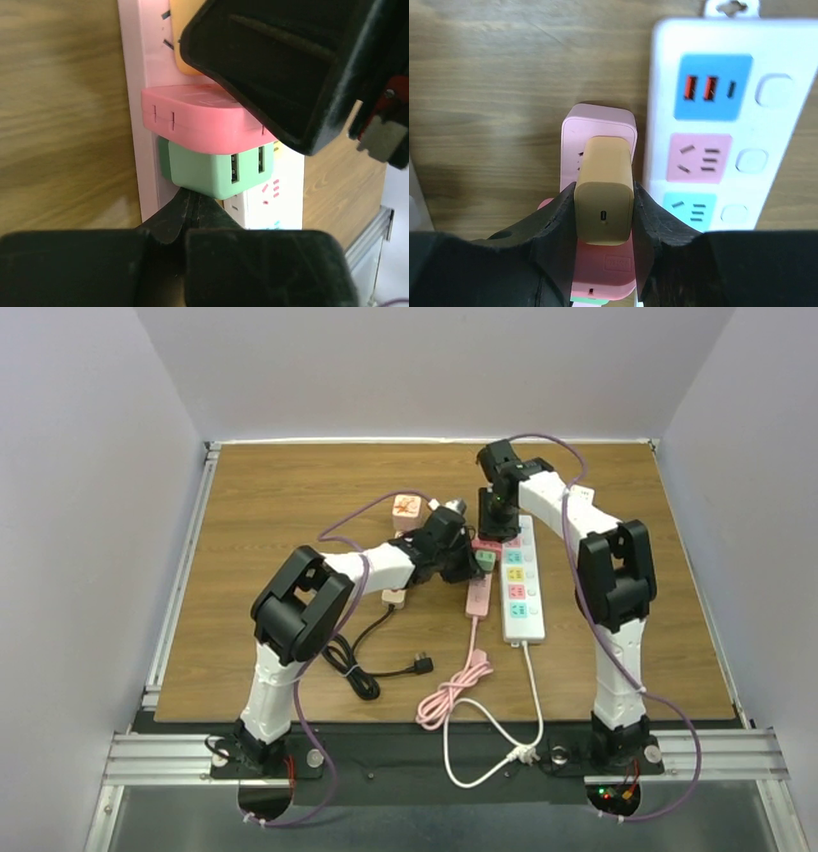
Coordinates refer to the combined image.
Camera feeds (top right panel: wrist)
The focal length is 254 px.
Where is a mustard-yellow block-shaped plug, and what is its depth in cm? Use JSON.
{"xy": [603, 204], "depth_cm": 11.6}
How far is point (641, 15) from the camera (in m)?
0.133
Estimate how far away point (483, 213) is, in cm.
22.6
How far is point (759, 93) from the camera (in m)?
0.120
